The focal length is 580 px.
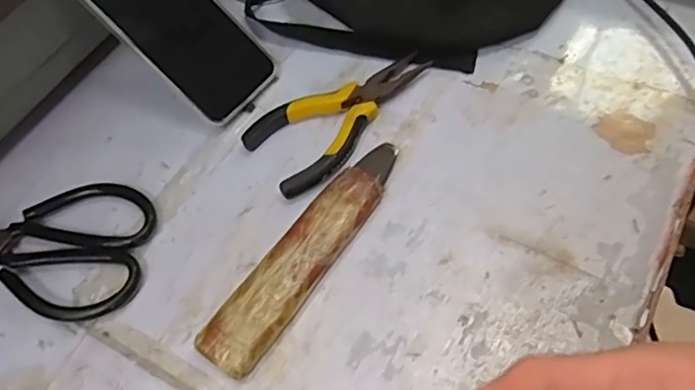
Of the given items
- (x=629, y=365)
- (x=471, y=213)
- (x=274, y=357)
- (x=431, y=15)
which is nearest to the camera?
(x=629, y=365)

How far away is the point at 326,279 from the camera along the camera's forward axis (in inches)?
15.45

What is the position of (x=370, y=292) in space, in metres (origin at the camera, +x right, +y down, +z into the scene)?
(0.016, 0.065, 0.385)

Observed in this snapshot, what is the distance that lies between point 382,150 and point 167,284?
0.582 feet

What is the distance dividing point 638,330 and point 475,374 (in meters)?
0.108

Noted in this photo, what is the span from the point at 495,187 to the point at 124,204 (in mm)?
270

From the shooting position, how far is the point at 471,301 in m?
0.376

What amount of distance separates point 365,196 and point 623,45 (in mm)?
255

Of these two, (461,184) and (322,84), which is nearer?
(461,184)

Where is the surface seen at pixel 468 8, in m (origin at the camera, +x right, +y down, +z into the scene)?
(0.099, -0.153, 0.468)

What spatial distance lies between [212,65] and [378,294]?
8.52 inches

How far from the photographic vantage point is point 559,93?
1.456 ft

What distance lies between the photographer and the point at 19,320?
15.52 inches

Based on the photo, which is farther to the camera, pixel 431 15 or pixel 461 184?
pixel 431 15

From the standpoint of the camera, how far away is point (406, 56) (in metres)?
0.466

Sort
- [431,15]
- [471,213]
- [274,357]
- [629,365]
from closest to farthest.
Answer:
1. [629,365]
2. [274,357]
3. [471,213]
4. [431,15]

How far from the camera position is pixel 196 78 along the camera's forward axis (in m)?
0.441

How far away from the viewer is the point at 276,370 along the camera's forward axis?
36.4cm

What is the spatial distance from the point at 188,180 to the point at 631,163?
0.327m

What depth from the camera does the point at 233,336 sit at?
1.187 feet

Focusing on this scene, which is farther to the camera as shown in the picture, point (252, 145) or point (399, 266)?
point (252, 145)

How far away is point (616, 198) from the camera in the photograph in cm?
40.2

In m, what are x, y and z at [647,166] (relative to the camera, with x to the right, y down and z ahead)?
(0.218, -0.021, 0.410)
